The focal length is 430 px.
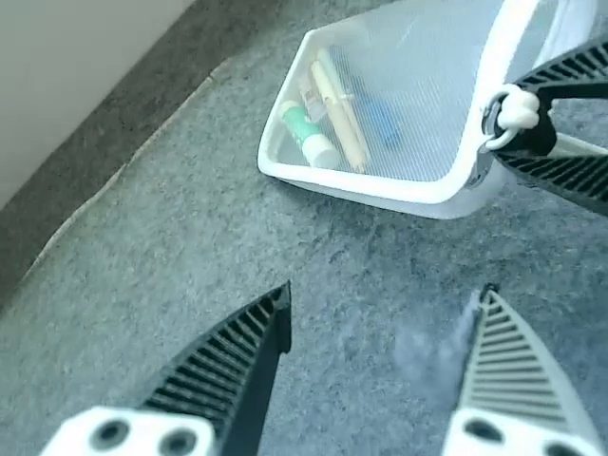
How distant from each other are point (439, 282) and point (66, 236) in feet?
1.133

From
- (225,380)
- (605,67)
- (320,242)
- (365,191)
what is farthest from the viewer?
(320,242)

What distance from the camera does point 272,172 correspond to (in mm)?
326

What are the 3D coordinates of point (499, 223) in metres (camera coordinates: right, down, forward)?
(0.125, -0.003, 0.278)

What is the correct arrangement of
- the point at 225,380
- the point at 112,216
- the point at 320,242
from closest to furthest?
1. the point at 225,380
2. the point at 320,242
3. the point at 112,216

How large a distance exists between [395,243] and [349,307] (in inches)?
2.16

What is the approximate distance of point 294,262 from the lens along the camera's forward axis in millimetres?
322

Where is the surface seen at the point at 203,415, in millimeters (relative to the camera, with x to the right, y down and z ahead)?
(-20, 36, 83)

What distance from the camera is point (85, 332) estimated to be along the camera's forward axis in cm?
37.8

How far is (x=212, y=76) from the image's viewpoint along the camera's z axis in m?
0.394

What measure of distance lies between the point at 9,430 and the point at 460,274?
0.408 m

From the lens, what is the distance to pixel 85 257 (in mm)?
398

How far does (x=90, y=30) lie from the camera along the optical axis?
40.4 centimetres

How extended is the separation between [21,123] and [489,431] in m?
0.492

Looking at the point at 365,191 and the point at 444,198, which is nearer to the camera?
the point at 444,198

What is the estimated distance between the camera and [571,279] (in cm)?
25.6

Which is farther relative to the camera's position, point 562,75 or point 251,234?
point 251,234

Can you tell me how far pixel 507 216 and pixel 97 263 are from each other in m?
0.342

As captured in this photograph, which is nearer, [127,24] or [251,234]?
[251,234]

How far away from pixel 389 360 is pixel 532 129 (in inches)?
6.88

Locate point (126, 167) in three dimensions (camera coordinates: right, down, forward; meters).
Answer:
(-0.170, -0.058, 0.408)

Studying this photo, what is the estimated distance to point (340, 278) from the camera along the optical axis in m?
0.305

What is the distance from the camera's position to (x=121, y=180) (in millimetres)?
407
